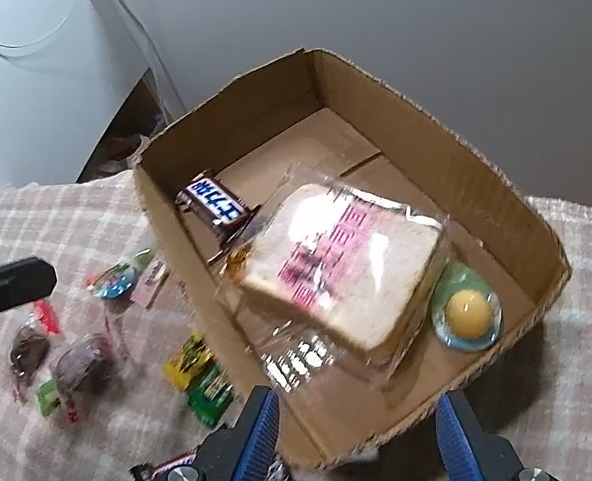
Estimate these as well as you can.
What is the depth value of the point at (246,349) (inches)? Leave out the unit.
9.5
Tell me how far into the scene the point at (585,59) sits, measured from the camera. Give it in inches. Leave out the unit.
19.9
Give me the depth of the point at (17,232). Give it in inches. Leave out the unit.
16.4
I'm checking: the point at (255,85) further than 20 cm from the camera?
Yes
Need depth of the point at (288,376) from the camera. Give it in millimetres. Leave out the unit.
238
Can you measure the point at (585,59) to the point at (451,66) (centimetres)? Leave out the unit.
23.5
